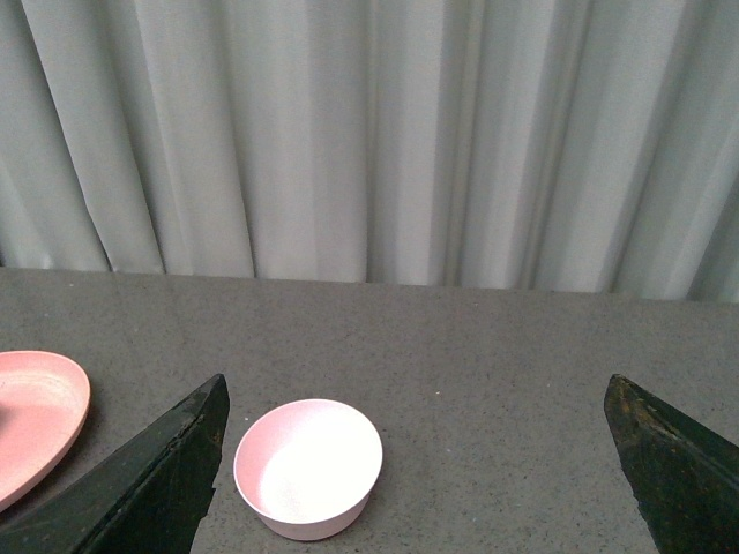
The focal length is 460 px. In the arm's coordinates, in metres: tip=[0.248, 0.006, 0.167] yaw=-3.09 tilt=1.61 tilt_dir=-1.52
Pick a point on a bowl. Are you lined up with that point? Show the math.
Bowl: pixel (308, 468)
Spot straight below the gripper: below the image
Gap right in the image ≈ -0.071 m
Gap up in the image ≈ 0.218 m
Image right, in the arm's axes = (cos(yaw), sin(yaw)) = (cos(-3.09), sin(-3.09)) = (-0.999, -0.052)
Image up, in the arm's axes = (-sin(yaw), cos(yaw)) = (0.052, -0.999)
Move = gap right · image right + gap up · image up = -0.071 · (-0.999, -0.052) + 0.218 · (0.052, -0.999) = (0.082, -0.214) m
New position = tip + move = (0.248, 0.006) + (0.082, -0.214) = (0.330, -0.208) m
Length of the move = √(0.082² + (-0.214)²) = 0.229 m
Lined up (within 0.02 m)? 0.229 ≥ 0.02, so no
